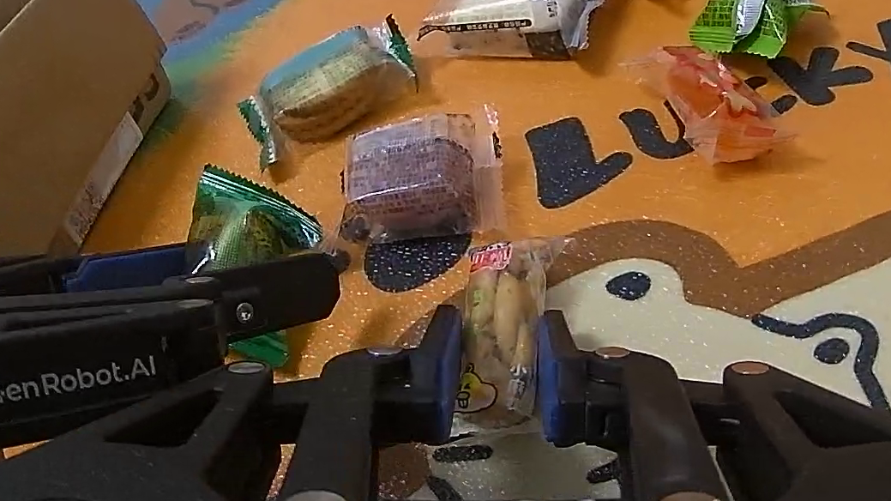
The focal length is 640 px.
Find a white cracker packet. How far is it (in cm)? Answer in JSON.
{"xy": [517, 7], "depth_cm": 26.1}
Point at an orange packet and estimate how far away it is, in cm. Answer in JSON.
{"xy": [717, 111], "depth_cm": 19.2}
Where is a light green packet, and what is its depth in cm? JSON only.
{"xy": [753, 16], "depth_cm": 22.4}
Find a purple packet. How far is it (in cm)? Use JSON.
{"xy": [414, 169], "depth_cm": 20.3}
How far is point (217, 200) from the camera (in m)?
0.192
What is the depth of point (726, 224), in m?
0.191
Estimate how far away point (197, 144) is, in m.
0.292
